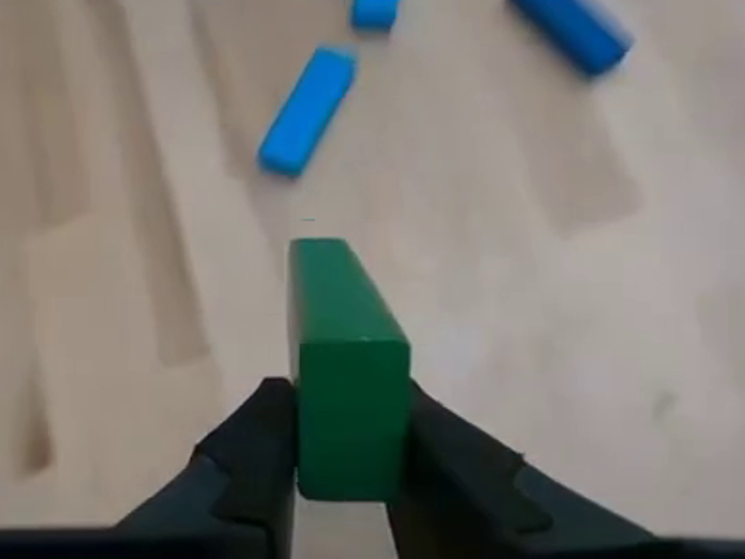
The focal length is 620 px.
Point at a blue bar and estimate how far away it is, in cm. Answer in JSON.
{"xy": [325, 81], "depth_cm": 34.5}
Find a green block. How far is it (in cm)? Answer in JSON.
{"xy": [346, 335], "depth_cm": 8.5}
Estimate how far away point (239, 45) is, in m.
0.376
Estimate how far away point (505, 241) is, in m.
0.322
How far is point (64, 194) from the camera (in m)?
0.363
